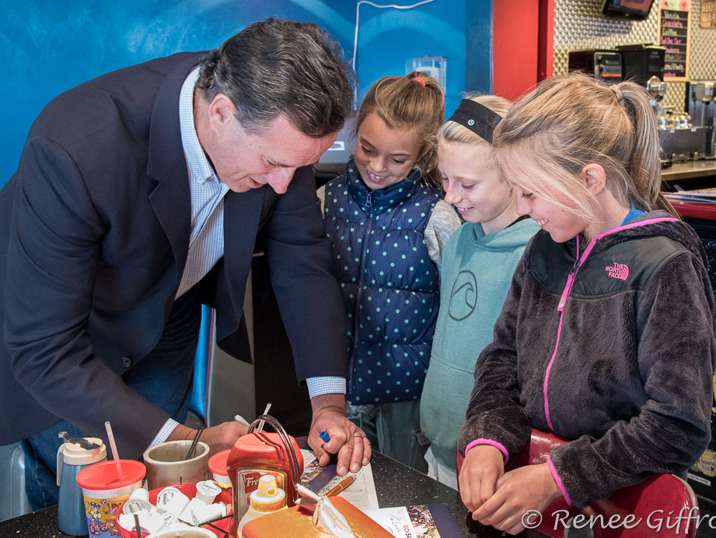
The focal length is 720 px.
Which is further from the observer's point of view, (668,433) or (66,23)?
(66,23)

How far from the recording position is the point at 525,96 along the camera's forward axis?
1.41 m

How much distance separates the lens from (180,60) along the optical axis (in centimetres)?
143

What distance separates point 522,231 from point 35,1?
80.0 inches

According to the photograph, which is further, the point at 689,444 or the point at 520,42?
the point at 520,42

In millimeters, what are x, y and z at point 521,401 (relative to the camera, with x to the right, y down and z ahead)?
(315, 255, 1391)

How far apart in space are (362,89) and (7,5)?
1.68m

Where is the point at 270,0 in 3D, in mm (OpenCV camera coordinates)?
(-398, -1216, 3267)

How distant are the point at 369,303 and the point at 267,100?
2.54 ft

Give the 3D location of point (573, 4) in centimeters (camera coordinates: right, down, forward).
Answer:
(132, -162, 444)

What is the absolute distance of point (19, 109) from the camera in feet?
8.63

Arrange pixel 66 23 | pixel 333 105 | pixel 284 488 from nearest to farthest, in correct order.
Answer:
pixel 284 488, pixel 333 105, pixel 66 23

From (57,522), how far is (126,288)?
471 millimetres

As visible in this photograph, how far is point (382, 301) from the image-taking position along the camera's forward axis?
1856mm

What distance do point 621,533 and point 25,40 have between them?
252 centimetres

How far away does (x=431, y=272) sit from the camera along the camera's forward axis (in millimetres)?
1866

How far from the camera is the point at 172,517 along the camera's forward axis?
0.95 meters

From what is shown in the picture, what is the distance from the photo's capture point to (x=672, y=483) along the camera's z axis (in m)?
1.11

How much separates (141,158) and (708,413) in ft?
3.51

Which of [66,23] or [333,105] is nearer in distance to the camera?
[333,105]

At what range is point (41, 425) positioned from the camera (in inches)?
58.3

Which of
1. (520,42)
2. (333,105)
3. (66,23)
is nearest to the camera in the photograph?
(333,105)

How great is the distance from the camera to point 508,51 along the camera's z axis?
3432 mm
